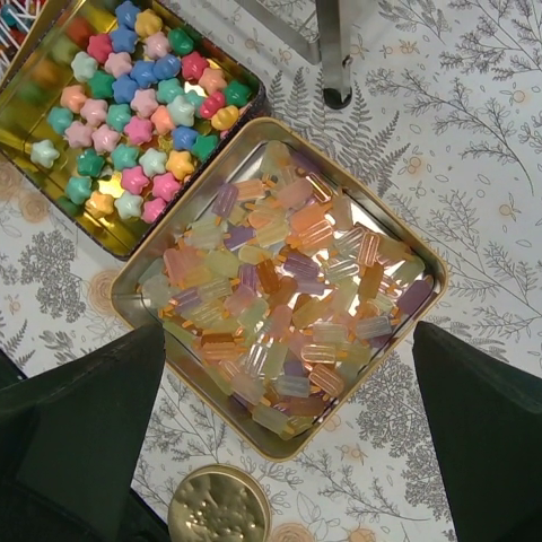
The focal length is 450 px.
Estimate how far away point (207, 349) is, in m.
0.350
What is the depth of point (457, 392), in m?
0.109
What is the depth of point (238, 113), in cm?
35.4
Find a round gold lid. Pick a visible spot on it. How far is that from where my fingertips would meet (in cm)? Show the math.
Where the fingertips would meet: pixel (288, 333), depth ≈ 14.9 cm
Round gold lid: pixel (218, 505), depth ≈ 35.3 cm
Forward = object depth − fingertip depth = 35.3 − 14.9 = 20.4 cm
Right of the fingertips ≈ -5.8 cm
Down from the fingertips ≈ 16.4 cm
Straight-line distance = √(forward² + right² + down²) = √(20.4² + (-5.8)² + 16.4²) = 26.8 cm
